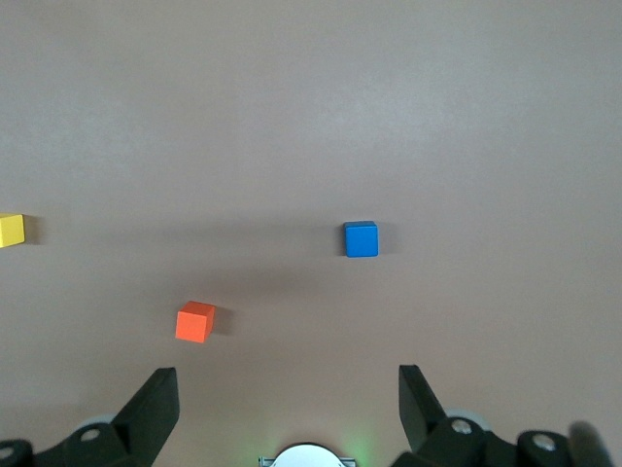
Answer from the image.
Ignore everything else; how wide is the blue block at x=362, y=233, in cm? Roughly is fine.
5
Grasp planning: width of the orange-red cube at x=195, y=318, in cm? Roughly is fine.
6
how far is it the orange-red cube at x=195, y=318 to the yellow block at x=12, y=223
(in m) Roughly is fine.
0.36
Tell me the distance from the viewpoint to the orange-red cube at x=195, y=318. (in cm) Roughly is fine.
63
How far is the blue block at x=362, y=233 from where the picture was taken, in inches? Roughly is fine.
23
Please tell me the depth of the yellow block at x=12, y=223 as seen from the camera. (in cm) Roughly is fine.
64
